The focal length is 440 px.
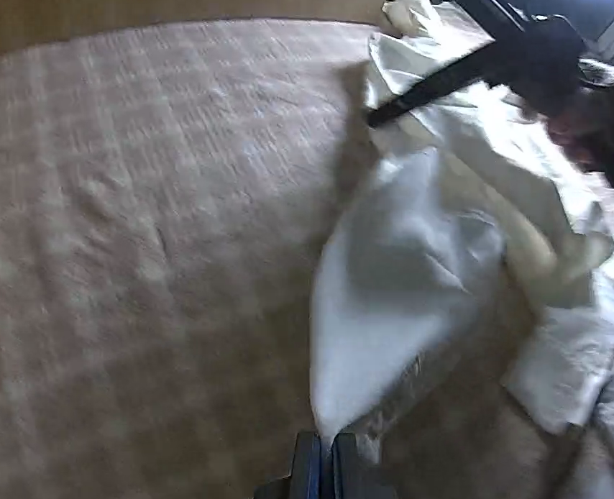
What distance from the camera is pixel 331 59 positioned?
17.50 inches

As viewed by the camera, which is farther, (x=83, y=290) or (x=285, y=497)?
(x=83, y=290)

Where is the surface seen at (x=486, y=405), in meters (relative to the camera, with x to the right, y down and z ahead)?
(0.126, 0.105, 0.276)

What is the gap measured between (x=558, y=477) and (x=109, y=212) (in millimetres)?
377

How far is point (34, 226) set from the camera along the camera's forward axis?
25.7 centimetres

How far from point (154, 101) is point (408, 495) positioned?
1.148ft

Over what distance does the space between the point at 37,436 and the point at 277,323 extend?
0.158 metres

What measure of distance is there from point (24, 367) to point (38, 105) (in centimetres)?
22.9

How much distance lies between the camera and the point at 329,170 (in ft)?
1.135

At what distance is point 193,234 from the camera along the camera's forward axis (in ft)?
0.929

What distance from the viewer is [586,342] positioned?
12.71 inches

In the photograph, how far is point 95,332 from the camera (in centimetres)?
23.2

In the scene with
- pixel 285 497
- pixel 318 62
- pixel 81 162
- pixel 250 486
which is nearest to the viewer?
pixel 285 497

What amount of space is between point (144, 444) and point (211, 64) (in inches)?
13.11

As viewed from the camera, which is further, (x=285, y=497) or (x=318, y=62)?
(x=318, y=62)

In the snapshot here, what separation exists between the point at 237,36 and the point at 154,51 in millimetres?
90

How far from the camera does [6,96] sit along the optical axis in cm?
31.3

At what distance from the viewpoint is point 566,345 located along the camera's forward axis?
1.033 ft

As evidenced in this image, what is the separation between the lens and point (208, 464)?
8.26 inches

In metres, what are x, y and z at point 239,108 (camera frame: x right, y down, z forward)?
(-0.057, -0.122, 0.363)

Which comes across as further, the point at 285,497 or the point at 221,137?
the point at 221,137

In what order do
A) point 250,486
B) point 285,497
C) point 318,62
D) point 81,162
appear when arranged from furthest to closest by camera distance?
point 318,62, point 81,162, point 250,486, point 285,497

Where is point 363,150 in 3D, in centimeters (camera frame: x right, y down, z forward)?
(4.7, -8.6, 37.1)
